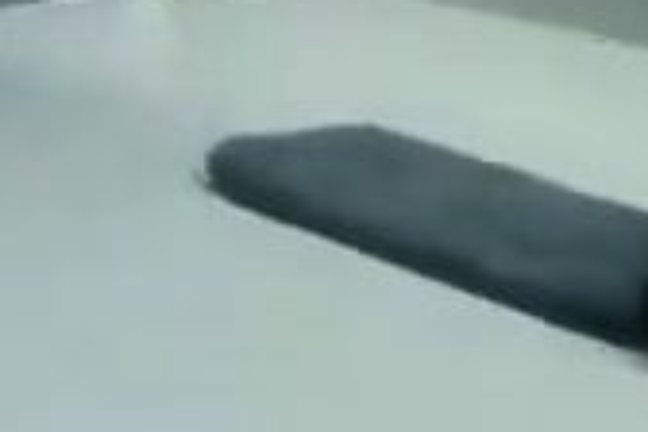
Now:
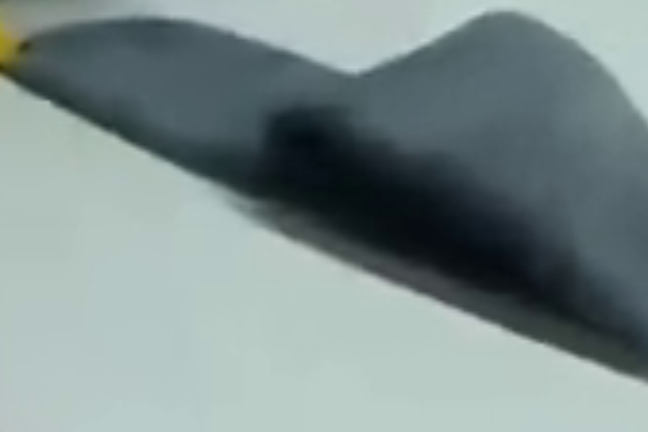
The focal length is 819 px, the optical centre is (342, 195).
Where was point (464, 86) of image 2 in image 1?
moved
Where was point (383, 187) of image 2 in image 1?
moved
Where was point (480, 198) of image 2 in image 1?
moved
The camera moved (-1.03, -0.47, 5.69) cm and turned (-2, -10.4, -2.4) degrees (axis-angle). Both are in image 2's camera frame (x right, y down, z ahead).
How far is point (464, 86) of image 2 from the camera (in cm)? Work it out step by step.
In image 1: it moved, so can't triangulate
Depth ~ 34.8 cm
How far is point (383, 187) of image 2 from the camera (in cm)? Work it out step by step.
In image 1: it moved, so can't triangulate
Depth ~ 33.4 cm
